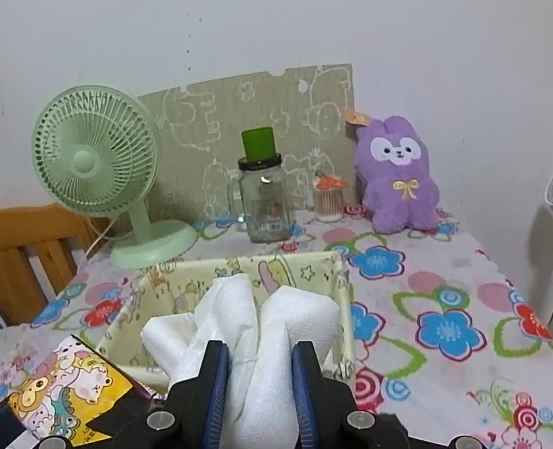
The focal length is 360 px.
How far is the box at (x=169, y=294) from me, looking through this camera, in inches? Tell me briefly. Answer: The estimated depth of the box at (x=169, y=294) from the camera is 14.1 in.
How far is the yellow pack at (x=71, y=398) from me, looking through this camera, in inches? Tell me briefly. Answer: The estimated depth of the yellow pack at (x=71, y=398) from the camera is 4.4 in.
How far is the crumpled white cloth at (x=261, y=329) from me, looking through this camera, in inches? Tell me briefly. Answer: The estimated depth of the crumpled white cloth at (x=261, y=329) from the camera is 4.6 in.
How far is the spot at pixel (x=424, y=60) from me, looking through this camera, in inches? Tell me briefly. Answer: The estimated depth of the spot at pixel (x=424, y=60) from the camera is 23.4 in.
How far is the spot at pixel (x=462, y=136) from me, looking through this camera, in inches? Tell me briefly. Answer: The estimated depth of the spot at pixel (x=462, y=136) from the camera is 25.4 in.
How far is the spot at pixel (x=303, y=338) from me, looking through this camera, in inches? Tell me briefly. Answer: The estimated depth of the spot at pixel (x=303, y=338) from the camera is 4.7 in.
